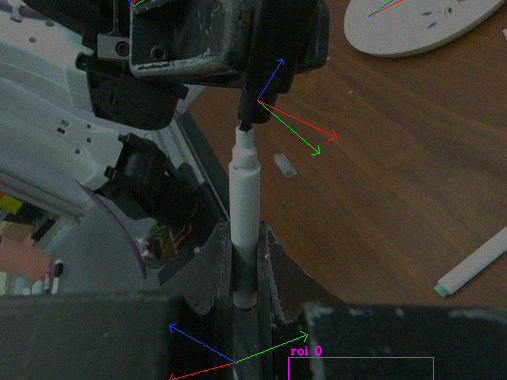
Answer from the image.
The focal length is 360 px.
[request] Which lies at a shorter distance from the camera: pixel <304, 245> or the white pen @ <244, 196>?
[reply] the white pen @ <244, 196>
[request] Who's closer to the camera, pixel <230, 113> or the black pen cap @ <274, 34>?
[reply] the black pen cap @ <274, 34>
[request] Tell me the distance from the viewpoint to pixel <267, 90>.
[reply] 0.083 meters
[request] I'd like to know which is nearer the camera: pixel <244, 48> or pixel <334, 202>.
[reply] pixel <244, 48>
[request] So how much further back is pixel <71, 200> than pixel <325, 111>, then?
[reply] 0.285 meters
